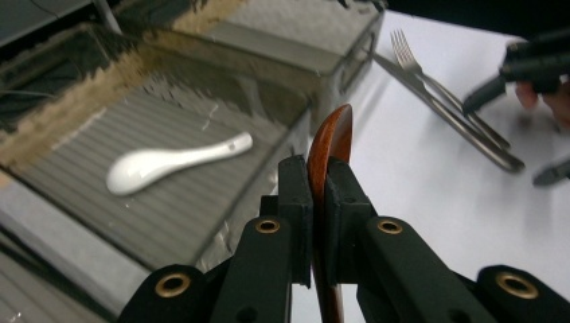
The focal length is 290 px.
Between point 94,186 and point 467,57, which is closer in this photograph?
point 94,186

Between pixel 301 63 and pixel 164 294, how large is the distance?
0.351 m

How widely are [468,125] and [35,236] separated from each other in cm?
40.5

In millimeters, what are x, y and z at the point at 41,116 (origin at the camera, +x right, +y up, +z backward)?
(-243, 45, -289)

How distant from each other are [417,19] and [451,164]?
26.7cm

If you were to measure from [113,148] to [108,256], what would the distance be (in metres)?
0.114

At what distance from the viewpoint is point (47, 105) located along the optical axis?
0.953 ft

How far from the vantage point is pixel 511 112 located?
309mm

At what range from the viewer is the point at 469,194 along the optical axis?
0.252 meters

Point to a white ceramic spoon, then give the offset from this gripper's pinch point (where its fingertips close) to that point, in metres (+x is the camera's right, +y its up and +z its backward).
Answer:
(175, 162), offset (-0.108, 0.007, -0.149)

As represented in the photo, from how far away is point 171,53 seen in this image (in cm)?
26.4

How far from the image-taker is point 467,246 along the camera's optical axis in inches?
8.87

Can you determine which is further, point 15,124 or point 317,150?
point 15,124

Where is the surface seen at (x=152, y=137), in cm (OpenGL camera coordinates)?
(-13.6, 2.4, -29.9)

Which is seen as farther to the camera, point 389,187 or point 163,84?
point 163,84

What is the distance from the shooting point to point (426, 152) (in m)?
0.281

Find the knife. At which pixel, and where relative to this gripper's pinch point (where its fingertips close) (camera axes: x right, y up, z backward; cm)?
(468, 135), offset (17.2, 3.4, -17.4)

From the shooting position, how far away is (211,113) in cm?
30.7

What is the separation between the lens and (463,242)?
22.7cm

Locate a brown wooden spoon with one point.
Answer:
(335,135)
